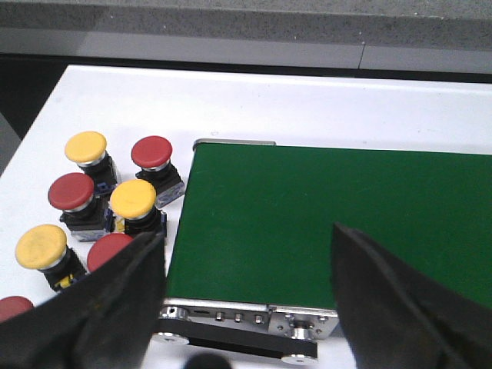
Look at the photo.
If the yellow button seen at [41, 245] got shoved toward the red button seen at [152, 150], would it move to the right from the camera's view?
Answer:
yes
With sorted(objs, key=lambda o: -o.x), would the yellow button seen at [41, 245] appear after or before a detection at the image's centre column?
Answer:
after
